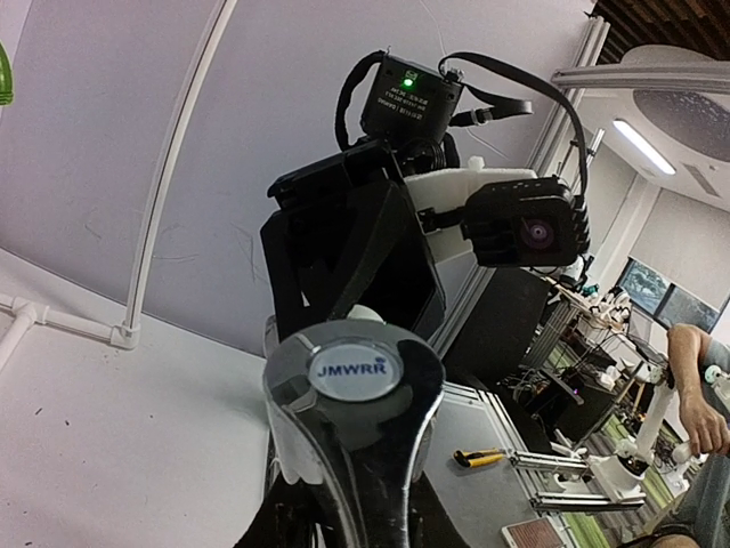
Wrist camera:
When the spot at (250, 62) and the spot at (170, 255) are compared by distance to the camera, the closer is the spot at (250, 62).
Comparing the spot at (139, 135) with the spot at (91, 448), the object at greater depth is the spot at (139, 135).
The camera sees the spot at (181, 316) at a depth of 73 cm.
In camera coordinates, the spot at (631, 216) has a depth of 425 cm.
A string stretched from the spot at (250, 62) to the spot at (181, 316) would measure 50 cm.
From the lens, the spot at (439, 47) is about 59 cm away.
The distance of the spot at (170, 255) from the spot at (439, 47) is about 62 cm.
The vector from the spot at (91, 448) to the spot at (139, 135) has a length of 51 cm.
